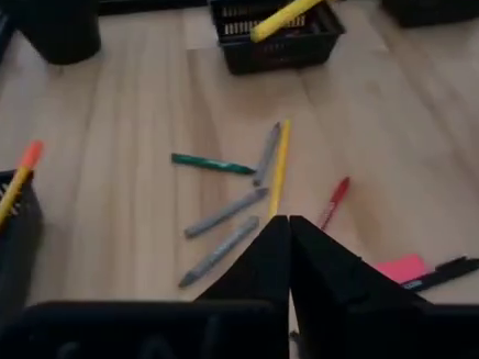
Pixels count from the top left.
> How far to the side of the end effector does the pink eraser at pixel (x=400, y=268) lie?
right: 10.4cm
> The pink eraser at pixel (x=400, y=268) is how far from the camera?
29.3cm
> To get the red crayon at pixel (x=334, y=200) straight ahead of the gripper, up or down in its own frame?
down
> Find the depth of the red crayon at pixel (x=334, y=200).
33.7cm
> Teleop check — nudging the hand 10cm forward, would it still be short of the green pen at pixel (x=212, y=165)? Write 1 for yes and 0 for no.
1
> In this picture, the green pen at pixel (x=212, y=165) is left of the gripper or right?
left
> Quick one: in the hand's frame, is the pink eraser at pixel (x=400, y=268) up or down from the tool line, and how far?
down: 11.8cm
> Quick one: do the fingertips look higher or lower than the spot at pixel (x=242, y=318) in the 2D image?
higher
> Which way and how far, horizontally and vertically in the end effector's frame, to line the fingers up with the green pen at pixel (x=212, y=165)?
left: 6.1cm, down: 5.9cm
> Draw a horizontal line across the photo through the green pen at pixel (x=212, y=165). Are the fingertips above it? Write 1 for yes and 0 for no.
0
